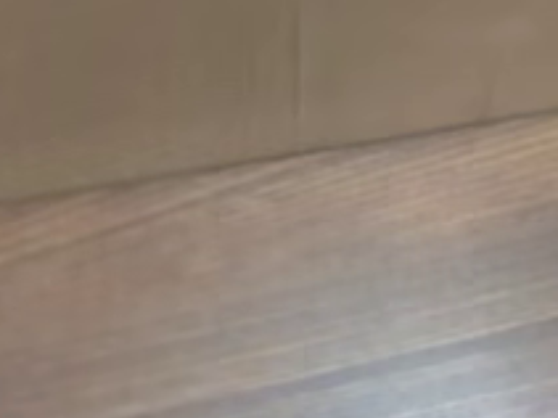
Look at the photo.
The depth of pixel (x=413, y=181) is 0.638m.
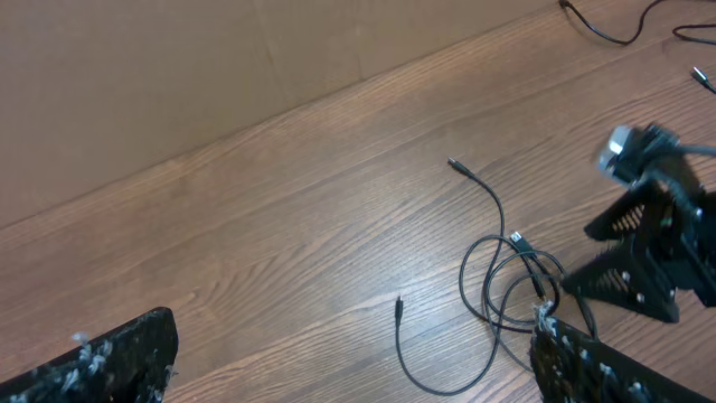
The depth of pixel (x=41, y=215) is 0.641m.
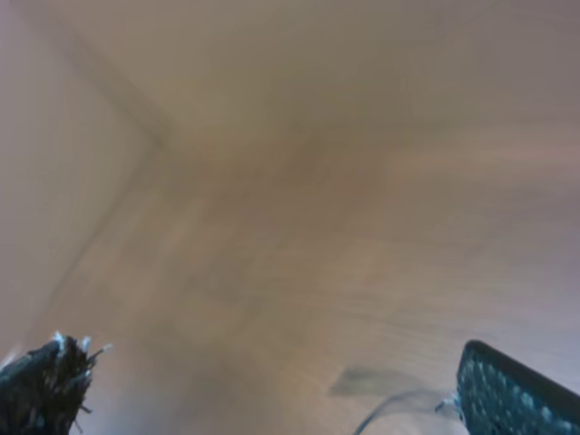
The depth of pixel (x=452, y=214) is 0.503m.
